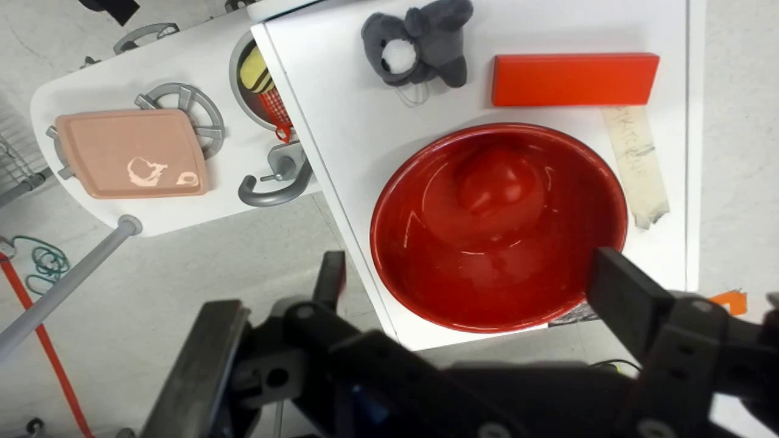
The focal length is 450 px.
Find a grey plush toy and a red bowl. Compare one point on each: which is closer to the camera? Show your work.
Grey plush toy: at (420, 42), depth ≈ 24.4 cm
Red bowl: at (486, 298), depth ≈ 32.6 cm
Comparison: 24.4 < 32.6
Closer: grey plush toy
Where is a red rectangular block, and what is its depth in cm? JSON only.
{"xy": [574, 79], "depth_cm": 26.6}
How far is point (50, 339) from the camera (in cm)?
168.6
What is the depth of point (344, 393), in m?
0.095
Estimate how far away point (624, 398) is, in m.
0.078
